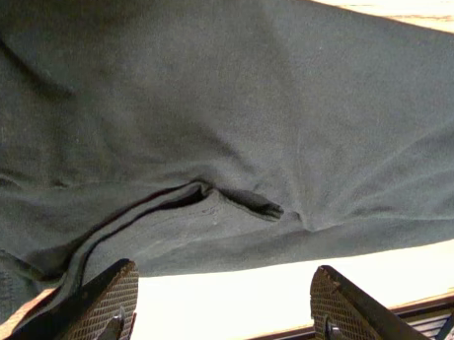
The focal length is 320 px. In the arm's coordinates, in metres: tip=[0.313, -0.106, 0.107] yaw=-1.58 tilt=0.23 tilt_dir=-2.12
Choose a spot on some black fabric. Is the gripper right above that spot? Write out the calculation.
Black fabric: at (188, 128)
Going straight down, the gripper lands at: (188, 115)
Offset right in the picture ≈ -0.001 m
Offset up in the picture ≈ -0.009 m
Picture right, in the arm's axes = (cos(yaw), sin(yaw)) = (cos(-1.58), sin(-1.58)) = (-0.009, -1.000)
Picture up, in the arm's axes = (-sin(yaw), cos(yaw)) = (1.000, -0.009)
Move = offset right × picture right + offset up × picture up = -0.001 × (-0.009, -1.000) + (-0.009) × (1.000, -0.009) = (-0.009, 0.001) m
New position = tip + move = (0.313, -0.106) + (-0.009, 0.001) = (0.304, -0.105) m
Length of the move = √((-0.009)² + 0.001²) = 0.009 m
Lined up (within 0.02 m)? 0.009 < 0.02, so yes
